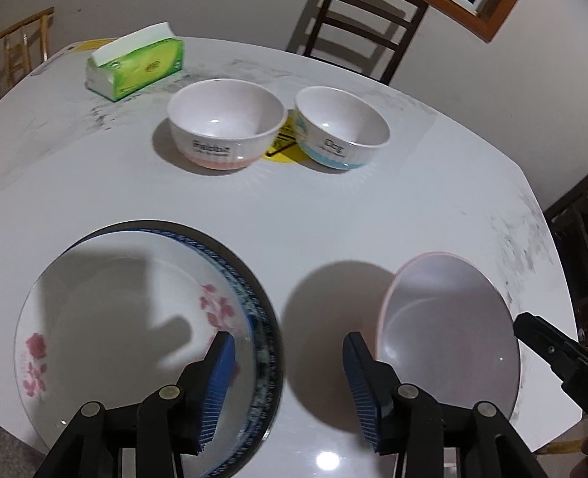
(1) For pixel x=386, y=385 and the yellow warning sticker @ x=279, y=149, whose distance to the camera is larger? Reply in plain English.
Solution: Of pixel x=386, y=385 and the yellow warning sticker @ x=279, y=149, the camera is farther from the yellow warning sticker @ x=279, y=149.
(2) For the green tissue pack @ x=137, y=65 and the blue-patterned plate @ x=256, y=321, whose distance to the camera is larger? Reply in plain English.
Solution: Of the green tissue pack @ x=137, y=65 and the blue-patterned plate @ x=256, y=321, the camera is farther from the green tissue pack.
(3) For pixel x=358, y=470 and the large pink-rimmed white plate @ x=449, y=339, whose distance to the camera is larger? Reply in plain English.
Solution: Of pixel x=358, y=470 and the large pink-rimmed white plate @ x=449, y=339, the camera is farther from the large pink-rimmed white plate @ x=449, y=339.
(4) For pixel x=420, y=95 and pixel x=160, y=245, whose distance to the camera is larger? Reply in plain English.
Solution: Of pixel x=420, y=95 and pixel x=160, y=245, the camera is farther from pixel x=420, y=95.
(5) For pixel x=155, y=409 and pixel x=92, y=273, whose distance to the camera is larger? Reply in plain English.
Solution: Of pixel x=155, y=409 and pixel x=92, y=273, the camera is farther from pixel x=92, y=273.
